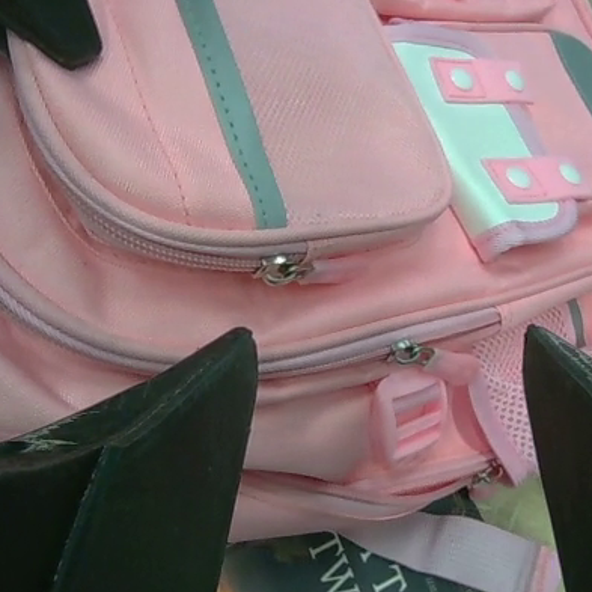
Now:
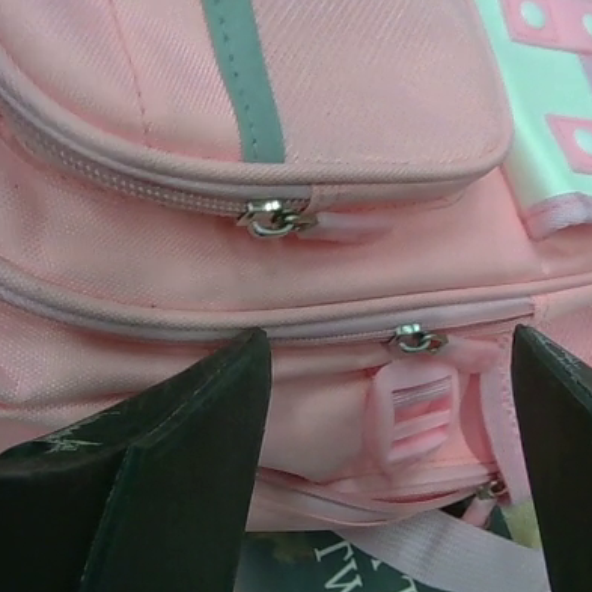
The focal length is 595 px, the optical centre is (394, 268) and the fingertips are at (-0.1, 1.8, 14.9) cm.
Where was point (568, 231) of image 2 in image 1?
[512, 252]
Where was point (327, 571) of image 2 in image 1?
[322, 567]
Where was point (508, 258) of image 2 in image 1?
[467, 279]
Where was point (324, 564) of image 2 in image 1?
[319, 560]
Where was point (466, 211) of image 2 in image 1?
[426, 246]
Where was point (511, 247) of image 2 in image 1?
[468, 270]
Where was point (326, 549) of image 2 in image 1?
[319, 547]
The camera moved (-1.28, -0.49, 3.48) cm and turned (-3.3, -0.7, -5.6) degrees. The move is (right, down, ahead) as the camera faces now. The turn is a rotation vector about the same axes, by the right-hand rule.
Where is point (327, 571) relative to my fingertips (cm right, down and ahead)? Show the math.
Match in image 1: (322, 567)
Lens distortion: small
Without the rotation = (322, 567) rotated by (3.3, 0.7, 5.6) degrees = (305, 517)
Disparity in y = 517 - 571 = -54 px
Pixels from centre = 517 - 268 = 249 px
Depth = (focal length * move down - pixels from centre * move ahead) / disparity = (595 * (-0.49) - 249 * 3.48) / (-54) = (-291.55 - 866.52) / (-54) = -1158.07 / (-54) = 21.4 cm
Right of the camera ≈ -2.5 cm
Down from the camera ≈ 11.0 cm
From the fingertips = (right, down, depth) - fingertips = (-2.5, 11.0, 21.4) - (-0.1, 1.8, 14.9) = (-2.4, 9.2, 6.5) cm
Would closing now pinch that exact spot? no
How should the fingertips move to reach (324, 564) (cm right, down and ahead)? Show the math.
Match in image 1: (319, 560)
Lens distortion: small
Without the rotation = (319, 560) rotated by (3.3, 0.7, 5.6) degrees = (302, 510)
Disparity in y = 510 - 564 = -54 px
Pixels from centre = 510 - 268 = 242 px
Depth = (focal length * move down - pixels from centre * move ahead) / disparity = (595 * (-0.49) - 242 * 3.48) / (-54) = (-291.55 - 842.16) / (-54) = -1133.71 / (-54) = 21.0 cm
Right of the camera = (x - centre x) * depth / focal length = (324 - 394) * 21.0 / 595 = -2.5 cm
Down from the camera = (y - centre y) * depth / focal length = (564 - 268) * 21.0 / 595 = 10.4 cm
From the fingertips = (right, down, depth) - fingertips = (-2.5, 10.4, 21.0) - (-0.1, 1.8, 14.9) = (-2.4, 8.6, 6.1) cm
Would closing now pinch that exact spot? no
